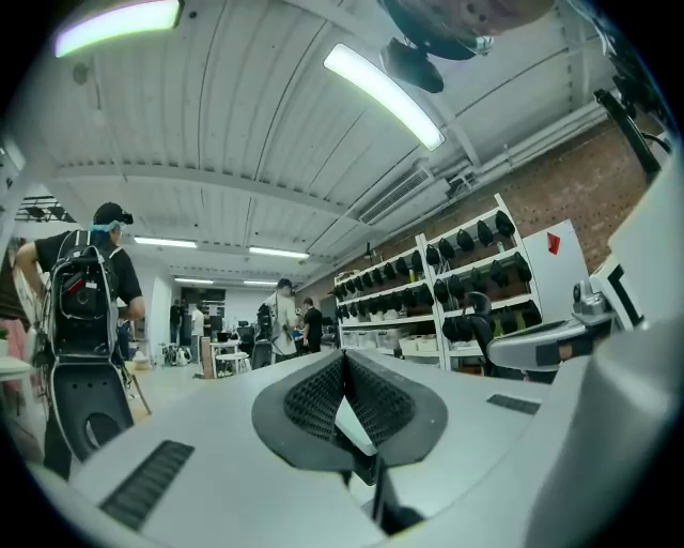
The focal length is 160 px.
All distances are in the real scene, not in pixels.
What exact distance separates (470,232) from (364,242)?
95.95 inches

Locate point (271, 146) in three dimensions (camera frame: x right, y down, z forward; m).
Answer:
(-0.779, -1.414, 1.483)

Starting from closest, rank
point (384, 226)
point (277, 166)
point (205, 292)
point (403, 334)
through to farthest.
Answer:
1. point (277, 166)
2. point (403, 334)
3. point (384, 226)
4. point (205, 292)

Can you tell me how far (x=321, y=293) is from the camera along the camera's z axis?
16.101 feet

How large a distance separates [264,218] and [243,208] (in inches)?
17.70

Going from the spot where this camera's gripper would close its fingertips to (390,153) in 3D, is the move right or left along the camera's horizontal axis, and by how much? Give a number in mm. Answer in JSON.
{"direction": "right", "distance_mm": 626}

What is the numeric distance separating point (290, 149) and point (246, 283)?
4220 millimetres

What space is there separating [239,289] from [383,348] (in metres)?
4.518

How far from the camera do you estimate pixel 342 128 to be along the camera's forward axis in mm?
1400

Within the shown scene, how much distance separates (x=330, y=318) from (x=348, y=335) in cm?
130.0

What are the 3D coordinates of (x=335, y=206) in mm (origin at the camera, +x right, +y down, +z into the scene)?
(-92, -1074, 2578)

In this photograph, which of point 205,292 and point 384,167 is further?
point 205,292

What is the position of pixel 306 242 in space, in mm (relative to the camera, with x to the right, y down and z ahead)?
(-832, -678, 3820)

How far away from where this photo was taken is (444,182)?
1.785 meters

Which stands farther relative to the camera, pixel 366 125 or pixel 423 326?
pixel 423 326

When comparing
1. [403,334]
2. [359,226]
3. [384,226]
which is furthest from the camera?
[359,226]

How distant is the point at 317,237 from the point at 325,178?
168.2 centimetres

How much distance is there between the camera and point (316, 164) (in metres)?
1.833

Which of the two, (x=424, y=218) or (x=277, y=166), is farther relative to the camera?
(x=424, y=218)

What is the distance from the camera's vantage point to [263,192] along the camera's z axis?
6.313ft

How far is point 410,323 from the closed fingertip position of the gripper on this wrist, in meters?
2.683

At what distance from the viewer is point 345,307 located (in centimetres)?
313.6

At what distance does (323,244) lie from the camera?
13.184 ft

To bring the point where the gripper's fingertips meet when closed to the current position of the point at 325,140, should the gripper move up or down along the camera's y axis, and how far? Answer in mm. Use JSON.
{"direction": "up", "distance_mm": 1511}

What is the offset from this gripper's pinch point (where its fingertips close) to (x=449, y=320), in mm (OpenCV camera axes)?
(1189, 500, 1427)

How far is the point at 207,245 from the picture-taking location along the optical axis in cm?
307.2

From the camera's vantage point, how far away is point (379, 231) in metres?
3.300
